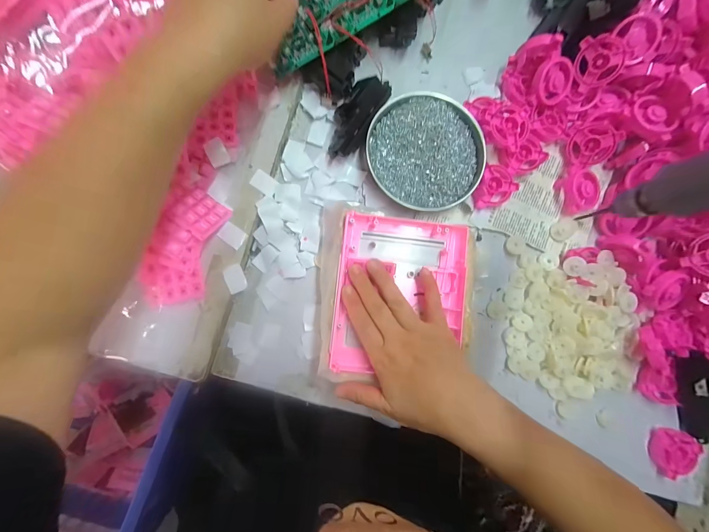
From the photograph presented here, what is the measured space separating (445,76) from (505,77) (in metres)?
0.073

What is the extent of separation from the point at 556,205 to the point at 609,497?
300mm

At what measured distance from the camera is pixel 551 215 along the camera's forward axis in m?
0.393

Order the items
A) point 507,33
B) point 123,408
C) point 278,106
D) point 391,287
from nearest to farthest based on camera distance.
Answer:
point 391,287, point 278,106, point 507,33, point 123,408

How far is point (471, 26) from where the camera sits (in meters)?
0.404

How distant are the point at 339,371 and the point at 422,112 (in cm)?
29.9

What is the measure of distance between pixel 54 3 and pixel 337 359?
421mm

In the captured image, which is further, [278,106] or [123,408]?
[123,408]

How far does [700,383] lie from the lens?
362mm

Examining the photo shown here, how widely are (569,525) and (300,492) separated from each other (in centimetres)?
26.8

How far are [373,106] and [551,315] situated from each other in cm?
32.0

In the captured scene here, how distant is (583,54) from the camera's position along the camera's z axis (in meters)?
0.365

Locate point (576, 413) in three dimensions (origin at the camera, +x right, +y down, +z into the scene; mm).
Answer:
(262, 174, 374)

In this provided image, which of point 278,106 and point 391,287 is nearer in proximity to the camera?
point 391,287

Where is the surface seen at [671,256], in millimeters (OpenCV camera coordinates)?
(381, -12, 381)

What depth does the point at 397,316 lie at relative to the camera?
0.312m

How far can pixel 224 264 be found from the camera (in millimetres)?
341

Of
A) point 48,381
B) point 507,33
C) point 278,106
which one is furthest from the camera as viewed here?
point 507,33

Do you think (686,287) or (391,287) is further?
(686,287)

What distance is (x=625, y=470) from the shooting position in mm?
382

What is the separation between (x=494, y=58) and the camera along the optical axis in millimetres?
403

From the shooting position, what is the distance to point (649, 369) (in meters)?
0.377

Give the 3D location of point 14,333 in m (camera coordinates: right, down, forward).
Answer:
(-0.196, 0.039, 0.183)
